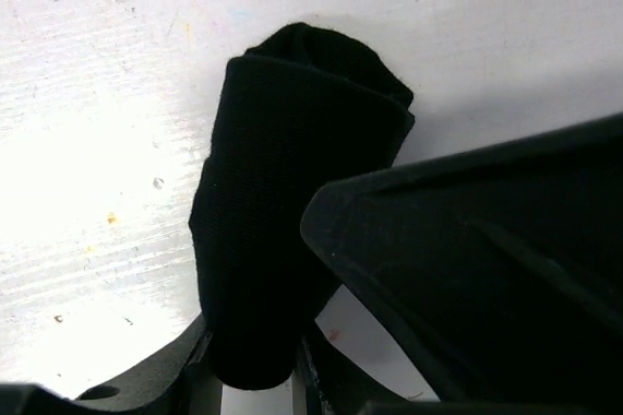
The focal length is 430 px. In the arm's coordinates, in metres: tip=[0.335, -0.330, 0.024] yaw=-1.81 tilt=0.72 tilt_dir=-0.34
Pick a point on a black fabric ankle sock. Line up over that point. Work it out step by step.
Black fabric ankle sock: at (314, 114)
Going straight down, the gripper lands at: (260, 315)
Error right in the picture ≈ 0.010 m
Error up in the picture ≈ 0.060 m
Picture right, in the arm's axes = (cos(yaw), sin(yaw)) = (cos(-1.81), sin(-1.81)) = (-0.237, -0.972)
Picture up, in the arm's axes = (-sin(yaw), cos(yaw)) = (0.972, -0.237)
Move = error right × picture right + error up × picture up = 0.010 × (-0.237, -0.972) + 0.060 × (0.972, -0.237) = (0.056, -0.024) m
Goal = tip + move = (0.335, -0.330) + (0.056, -0.024) = (0.391, -0.354) m
Distance to move = √(0.056² + (-0.024)²) = 0.061 m
Lined up before the move (within 0.02 m)? 0.061 ≥ 0.02, so no
